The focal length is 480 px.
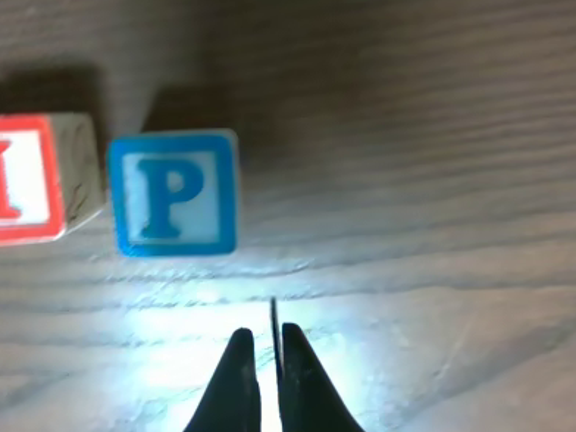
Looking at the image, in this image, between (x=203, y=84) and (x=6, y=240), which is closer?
(x=6, y=240)

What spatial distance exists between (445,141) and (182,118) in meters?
0.079

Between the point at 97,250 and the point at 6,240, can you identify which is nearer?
the point at 6,240

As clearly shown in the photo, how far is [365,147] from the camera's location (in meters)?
0.145

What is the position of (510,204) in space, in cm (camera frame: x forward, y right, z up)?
(15.2, 6.9, 0.4)

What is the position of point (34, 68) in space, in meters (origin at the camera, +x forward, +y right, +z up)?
(0.133, -0.074, 0.043)

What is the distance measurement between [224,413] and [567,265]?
0.439ft

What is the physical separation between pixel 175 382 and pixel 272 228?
0.060 metres

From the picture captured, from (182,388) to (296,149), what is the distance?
8.6 centimetres

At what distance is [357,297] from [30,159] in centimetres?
10.3

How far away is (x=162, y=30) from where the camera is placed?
133 millimetres

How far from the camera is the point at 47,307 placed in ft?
0.484

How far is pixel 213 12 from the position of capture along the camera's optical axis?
5.26 inches

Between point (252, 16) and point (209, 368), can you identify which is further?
point (209, 368)

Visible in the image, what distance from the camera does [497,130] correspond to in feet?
0.482

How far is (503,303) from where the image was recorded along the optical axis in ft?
0.519

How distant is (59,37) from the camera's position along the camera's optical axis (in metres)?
0.132

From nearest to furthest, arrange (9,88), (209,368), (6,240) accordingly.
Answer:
1. (6,240)
2. (9,88)
3. (209,368)

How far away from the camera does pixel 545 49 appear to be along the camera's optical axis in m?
0.143

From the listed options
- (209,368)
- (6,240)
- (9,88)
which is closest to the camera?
(6,240)

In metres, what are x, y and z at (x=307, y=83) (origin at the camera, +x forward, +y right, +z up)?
(0.140, 0.006, 0.039)

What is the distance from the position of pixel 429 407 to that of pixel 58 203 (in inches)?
5.23

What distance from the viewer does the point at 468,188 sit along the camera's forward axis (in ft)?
0.491
